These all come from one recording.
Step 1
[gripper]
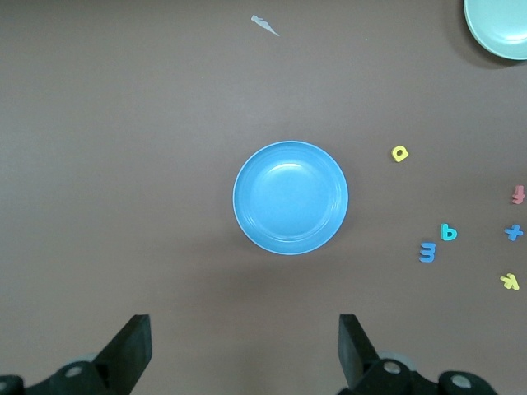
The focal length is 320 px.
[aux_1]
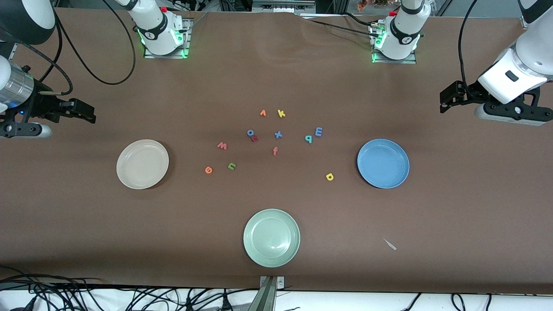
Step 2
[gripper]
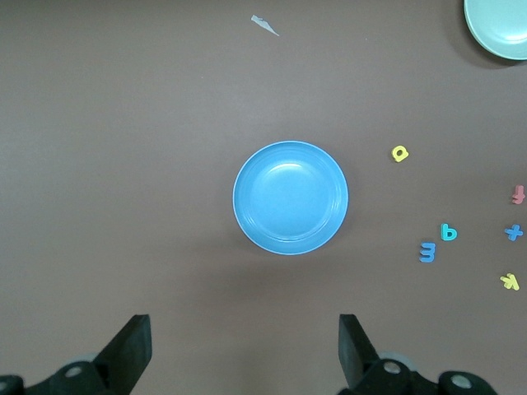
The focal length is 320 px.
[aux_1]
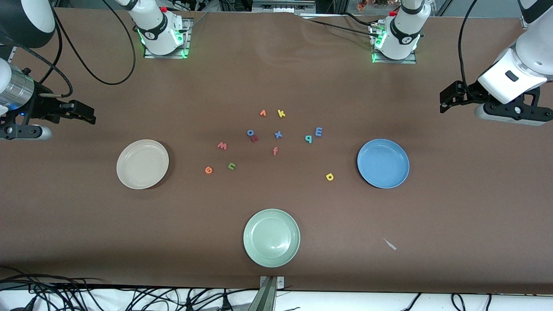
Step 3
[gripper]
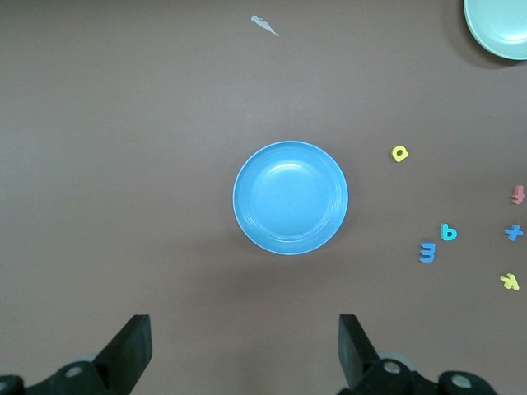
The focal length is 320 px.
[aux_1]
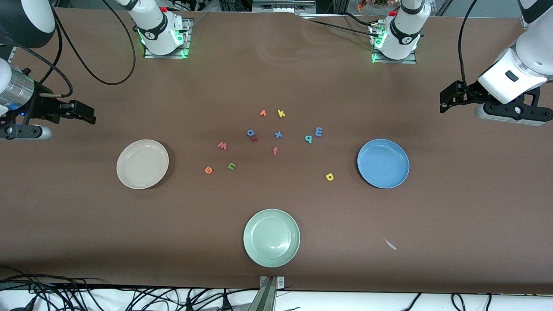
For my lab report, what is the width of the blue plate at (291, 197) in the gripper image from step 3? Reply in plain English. For the blue plate at (291, 197) in the gripper image from step 3, the width is 20.0 cm.
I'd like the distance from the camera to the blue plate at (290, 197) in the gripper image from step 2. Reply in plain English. The range from the camera to the blue plate at (290, 197) in the gripper image from step 2 is 56.6 cm.
